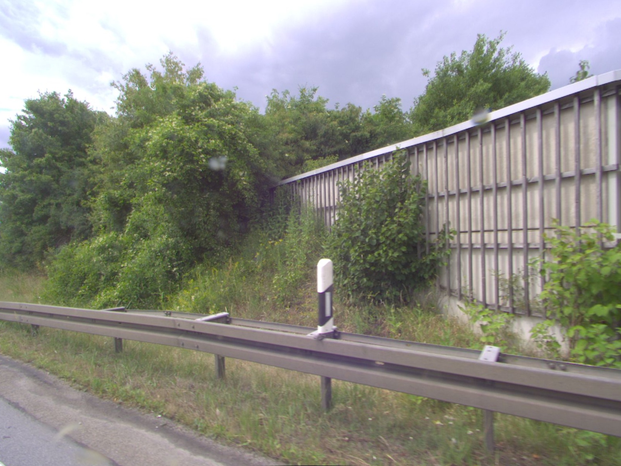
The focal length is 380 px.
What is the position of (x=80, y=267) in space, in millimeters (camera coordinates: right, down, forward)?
(-6728, 976, 11109)

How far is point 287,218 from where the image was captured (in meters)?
10.2

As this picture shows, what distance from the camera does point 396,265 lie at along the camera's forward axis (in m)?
5.87

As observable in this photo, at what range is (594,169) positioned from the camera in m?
4.09

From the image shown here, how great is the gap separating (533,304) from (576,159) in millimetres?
1672

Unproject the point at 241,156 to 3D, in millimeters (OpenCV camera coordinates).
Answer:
(-1765, -1884, 9842)

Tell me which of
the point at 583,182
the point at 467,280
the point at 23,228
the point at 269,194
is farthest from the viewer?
the point at 23,228

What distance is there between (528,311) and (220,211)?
7.84 m

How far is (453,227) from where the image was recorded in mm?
5733

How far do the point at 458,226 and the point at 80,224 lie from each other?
16933mm

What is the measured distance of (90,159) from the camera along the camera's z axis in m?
19.4

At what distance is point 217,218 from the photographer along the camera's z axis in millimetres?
10125

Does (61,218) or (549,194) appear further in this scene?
(61,218)

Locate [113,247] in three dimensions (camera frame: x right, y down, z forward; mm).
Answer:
(-5690, 410, 10987)

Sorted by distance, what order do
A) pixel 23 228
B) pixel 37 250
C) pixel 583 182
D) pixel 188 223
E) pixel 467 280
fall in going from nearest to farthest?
pixel 583 182 → pixel 467 280 → pixel 188 223 → pixel 37 250 → pixel 23 228

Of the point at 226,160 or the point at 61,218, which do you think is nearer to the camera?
the point at 226,160

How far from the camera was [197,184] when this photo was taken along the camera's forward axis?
9443 millimetres

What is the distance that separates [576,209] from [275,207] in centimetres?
746

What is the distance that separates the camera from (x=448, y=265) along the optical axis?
5679mm

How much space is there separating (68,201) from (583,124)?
62.4 feet

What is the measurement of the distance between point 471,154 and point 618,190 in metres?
1.81

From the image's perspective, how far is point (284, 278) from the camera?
318 inches

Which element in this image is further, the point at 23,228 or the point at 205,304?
the point at 23,228
